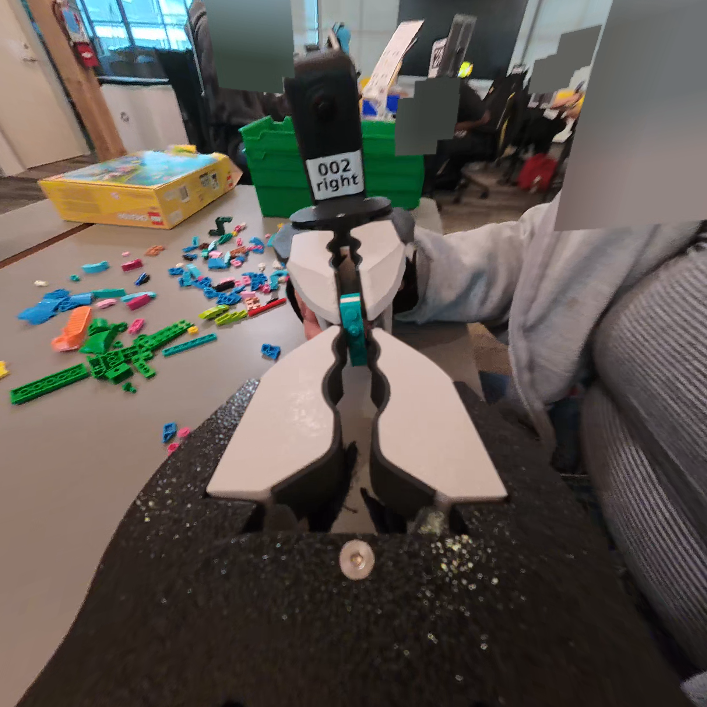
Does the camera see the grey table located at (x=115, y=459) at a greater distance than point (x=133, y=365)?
No.
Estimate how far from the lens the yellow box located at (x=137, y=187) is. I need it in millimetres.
Estimated at 448 millimeters.
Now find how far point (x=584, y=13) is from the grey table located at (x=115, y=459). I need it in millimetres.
roughly 6952 millimeters
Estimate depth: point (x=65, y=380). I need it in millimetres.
Point (x=65, y=380) sits about 242 millimeters away.
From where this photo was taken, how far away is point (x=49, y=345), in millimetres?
Somewhere near 279 millimeters.
